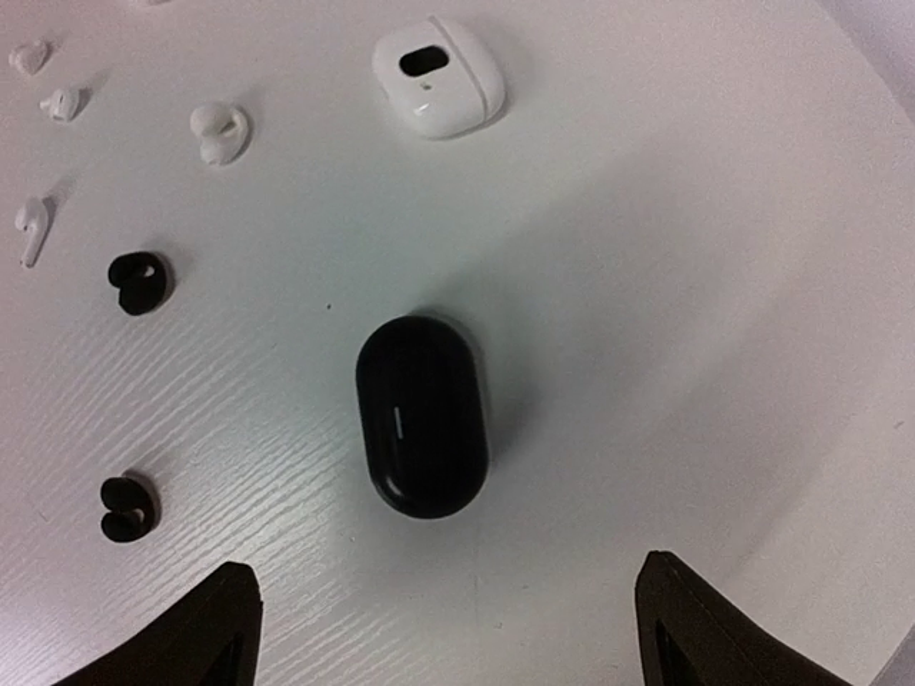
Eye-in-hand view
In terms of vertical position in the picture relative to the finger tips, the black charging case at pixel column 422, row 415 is further up.
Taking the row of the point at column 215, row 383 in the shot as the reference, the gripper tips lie below it.
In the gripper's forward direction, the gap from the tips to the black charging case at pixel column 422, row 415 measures 6.4 centimetres.
